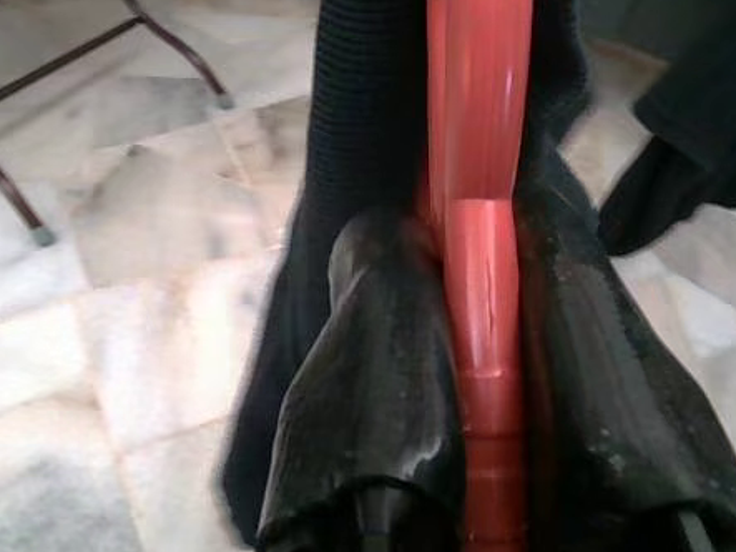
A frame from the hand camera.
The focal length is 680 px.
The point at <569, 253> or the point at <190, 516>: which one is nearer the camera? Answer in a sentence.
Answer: Between the point at <569, 253> and the point at <190, 516>, the one more in the foreground is the point at <569, 253>.
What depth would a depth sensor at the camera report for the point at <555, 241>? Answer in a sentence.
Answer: From the viewpoint of this photo, the point at <555, 241> is 7.1 cm away.
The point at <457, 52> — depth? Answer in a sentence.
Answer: From the lens, the point at <457, 52> is about 6.7 cm away.
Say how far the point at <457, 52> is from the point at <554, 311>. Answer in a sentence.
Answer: In the real scene, the point at <457, 52> and the point at <554, 311> are separated by 2.8 cm, point to point.
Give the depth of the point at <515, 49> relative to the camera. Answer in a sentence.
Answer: The point at <515, 49> lies at roughly 6.7 cm from the camera.
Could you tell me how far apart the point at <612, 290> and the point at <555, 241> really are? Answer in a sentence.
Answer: The estimated distance from the point at <555, 241> to the point at <612, 290> is 0.8 cm.
